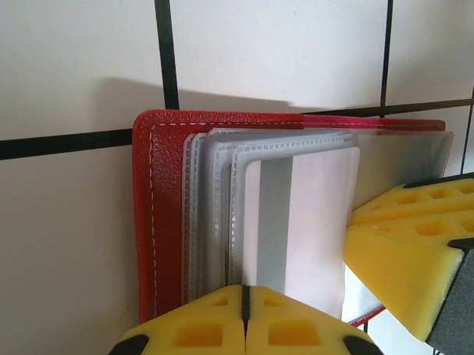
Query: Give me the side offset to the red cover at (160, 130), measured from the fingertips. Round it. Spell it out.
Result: left by two centimetres
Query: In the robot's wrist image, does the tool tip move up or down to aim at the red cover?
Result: up
